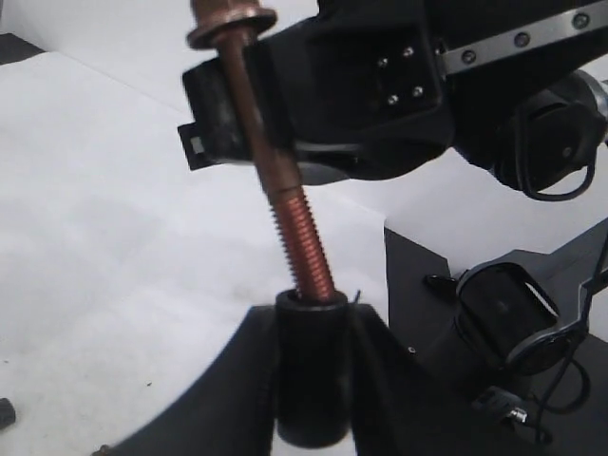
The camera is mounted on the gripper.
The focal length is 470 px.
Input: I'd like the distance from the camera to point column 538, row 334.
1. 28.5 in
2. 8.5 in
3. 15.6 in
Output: 3.
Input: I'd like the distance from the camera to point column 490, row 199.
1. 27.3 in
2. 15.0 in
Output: 1.
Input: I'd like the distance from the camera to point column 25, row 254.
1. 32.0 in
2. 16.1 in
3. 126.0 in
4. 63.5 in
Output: 2.
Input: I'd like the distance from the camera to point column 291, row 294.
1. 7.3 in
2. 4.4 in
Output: 2.
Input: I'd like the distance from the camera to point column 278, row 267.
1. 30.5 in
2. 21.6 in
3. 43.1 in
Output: 2.
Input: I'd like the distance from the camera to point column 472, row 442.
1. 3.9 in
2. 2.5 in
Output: 2.
